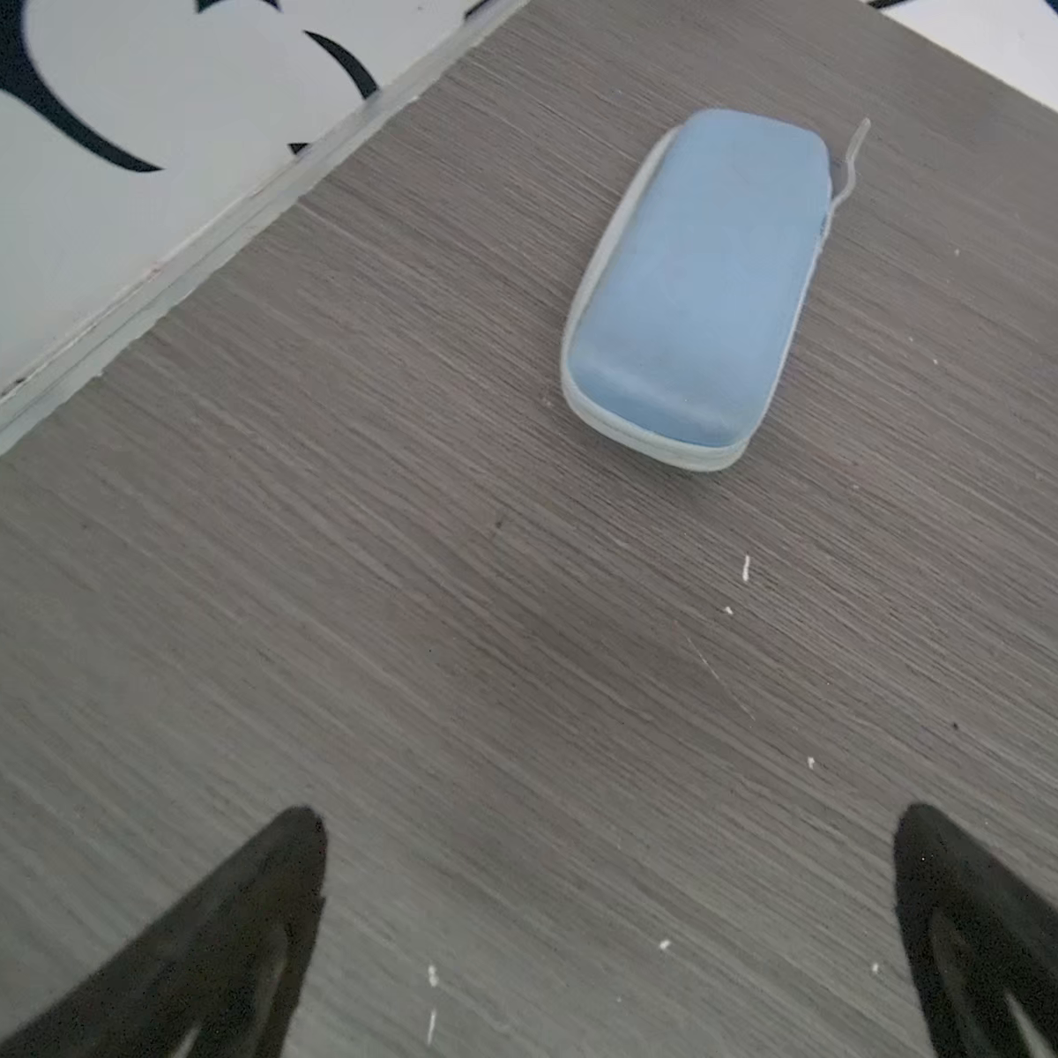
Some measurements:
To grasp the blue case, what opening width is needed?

Something like 8.1 cm.

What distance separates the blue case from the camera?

It's about 21.8 cm away.

